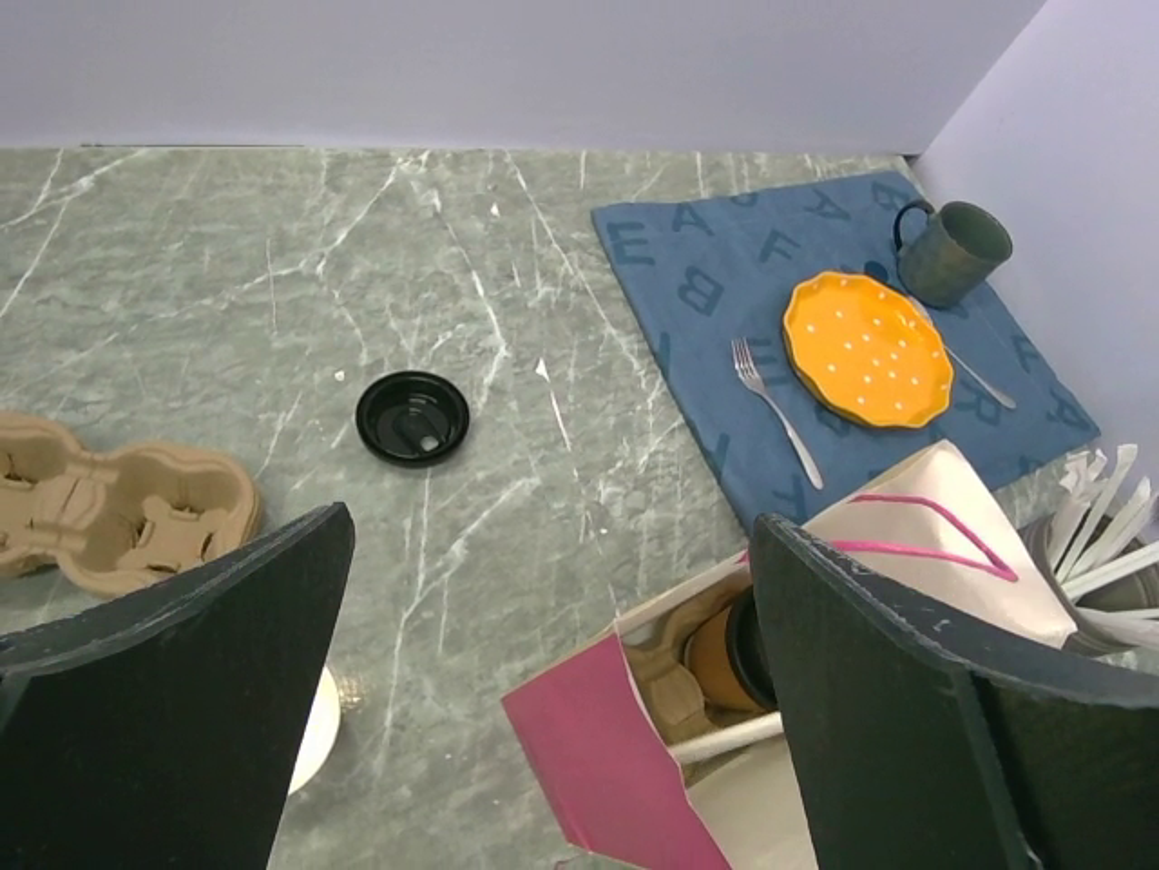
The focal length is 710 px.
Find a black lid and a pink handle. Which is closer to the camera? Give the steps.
Black lid: at (411, 417), depth ≈ 59.0 cm
Pink handle: at (996, 570), depth ≈ 35.3 cm
Compare the depths: 35.3 < 59.0
Closer: pink handle
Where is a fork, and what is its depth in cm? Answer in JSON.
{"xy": [743, 357], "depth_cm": 71.0}
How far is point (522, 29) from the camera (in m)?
0.665
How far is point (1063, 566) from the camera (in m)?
0.536
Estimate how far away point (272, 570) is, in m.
0.111
